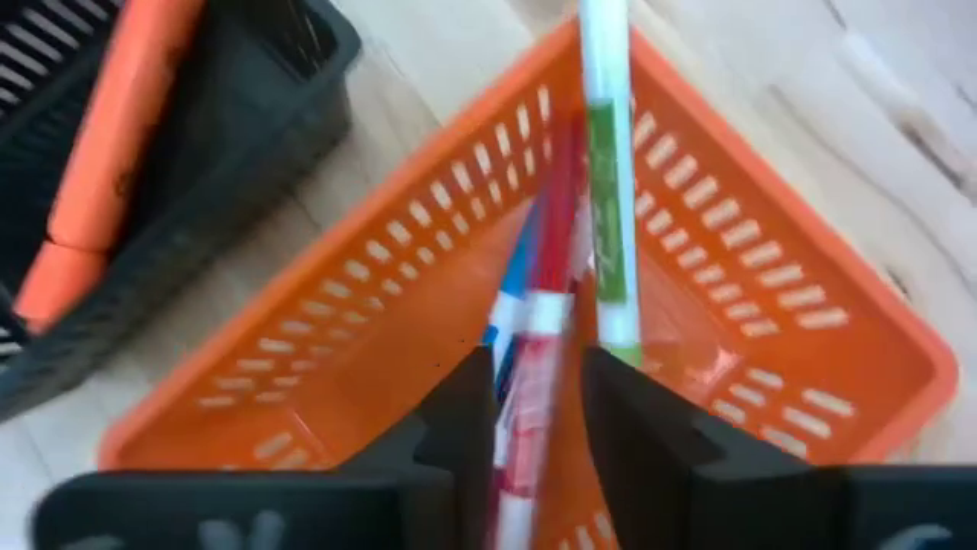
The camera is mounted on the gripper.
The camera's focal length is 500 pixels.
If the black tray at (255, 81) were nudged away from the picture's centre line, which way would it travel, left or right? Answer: left
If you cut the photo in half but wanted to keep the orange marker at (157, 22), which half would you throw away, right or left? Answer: right
